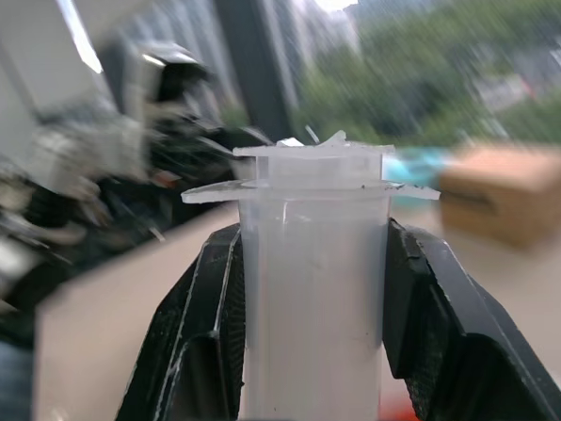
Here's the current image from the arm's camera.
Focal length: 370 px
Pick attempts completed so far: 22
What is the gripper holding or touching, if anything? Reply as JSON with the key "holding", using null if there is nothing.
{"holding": "translucent plastic syringe"}

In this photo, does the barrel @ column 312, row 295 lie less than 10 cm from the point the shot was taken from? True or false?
true

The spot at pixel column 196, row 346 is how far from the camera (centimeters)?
approximately 5.9 cm

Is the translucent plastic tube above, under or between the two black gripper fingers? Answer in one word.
Between

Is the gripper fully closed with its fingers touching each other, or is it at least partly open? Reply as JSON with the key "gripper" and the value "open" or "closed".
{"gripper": "open"}

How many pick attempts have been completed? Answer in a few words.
22 pick attempts

